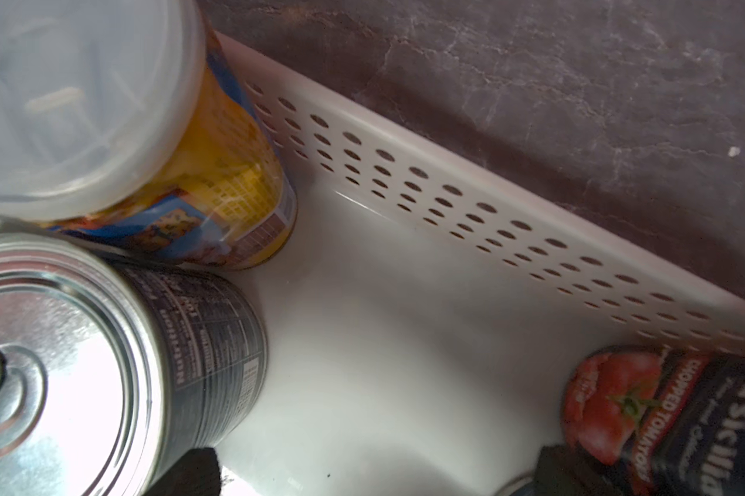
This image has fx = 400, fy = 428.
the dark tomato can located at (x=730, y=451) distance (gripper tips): 4.1 inches
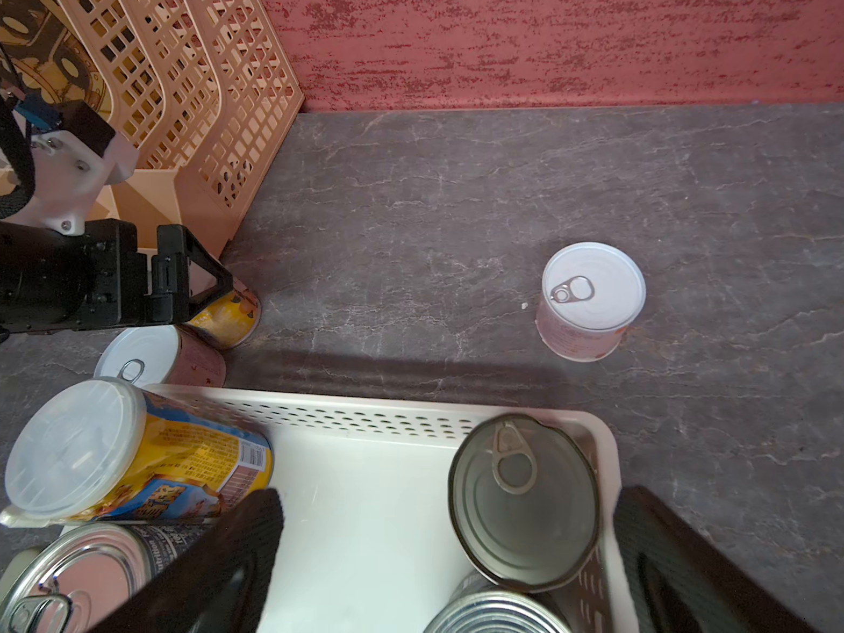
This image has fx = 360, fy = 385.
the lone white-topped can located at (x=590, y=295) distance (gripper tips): 8.8 inches
